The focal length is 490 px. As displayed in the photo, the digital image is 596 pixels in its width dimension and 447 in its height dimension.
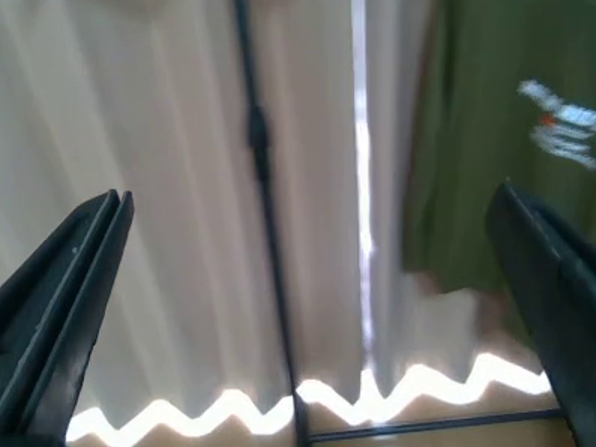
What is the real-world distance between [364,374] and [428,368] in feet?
0.54

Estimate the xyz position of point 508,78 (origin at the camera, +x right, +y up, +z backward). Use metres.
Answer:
(0.264, 0.183, -0.637)

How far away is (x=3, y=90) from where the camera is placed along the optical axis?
731 mm

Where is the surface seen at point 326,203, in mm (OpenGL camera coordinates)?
(46, 35, -887)

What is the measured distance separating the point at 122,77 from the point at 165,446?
909 mm

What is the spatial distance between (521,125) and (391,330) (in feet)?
1.83

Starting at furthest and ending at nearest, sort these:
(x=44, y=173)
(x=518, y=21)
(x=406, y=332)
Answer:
(x=406, y=332) > (x=44, y=173) > (x=518, y=21)

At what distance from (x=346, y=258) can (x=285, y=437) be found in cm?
52.3

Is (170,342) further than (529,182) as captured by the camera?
Yes

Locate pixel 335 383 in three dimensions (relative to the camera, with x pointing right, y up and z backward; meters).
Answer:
(0.086, -0.396, -1.207)

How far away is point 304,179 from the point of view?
88.1cm

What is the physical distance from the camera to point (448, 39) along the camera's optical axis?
0.69 meters

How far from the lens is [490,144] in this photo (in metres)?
0.69

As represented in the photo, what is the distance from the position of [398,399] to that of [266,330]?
39.3 cm

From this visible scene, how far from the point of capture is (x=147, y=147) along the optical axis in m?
0.79

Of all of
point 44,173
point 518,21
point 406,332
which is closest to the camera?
point 518,21

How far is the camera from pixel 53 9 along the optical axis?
2.077ft

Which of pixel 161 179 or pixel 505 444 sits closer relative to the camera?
pixel 161 179

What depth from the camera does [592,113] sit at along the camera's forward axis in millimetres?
574

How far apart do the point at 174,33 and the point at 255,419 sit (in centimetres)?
92.8

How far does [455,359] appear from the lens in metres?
1.16

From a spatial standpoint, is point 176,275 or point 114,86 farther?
point 176,275

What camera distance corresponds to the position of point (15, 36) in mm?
690
